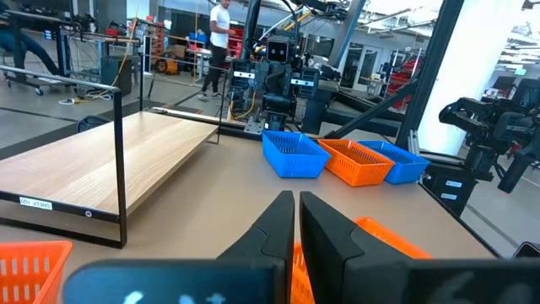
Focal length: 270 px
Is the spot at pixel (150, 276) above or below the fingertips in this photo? below
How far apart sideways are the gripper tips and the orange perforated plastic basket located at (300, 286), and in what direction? right by 1.8cm
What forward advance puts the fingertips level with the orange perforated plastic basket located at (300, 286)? 11.3cm
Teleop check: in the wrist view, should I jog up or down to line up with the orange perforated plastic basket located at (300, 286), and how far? down by 16.1cm
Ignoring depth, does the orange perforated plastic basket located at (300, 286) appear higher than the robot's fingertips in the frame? no
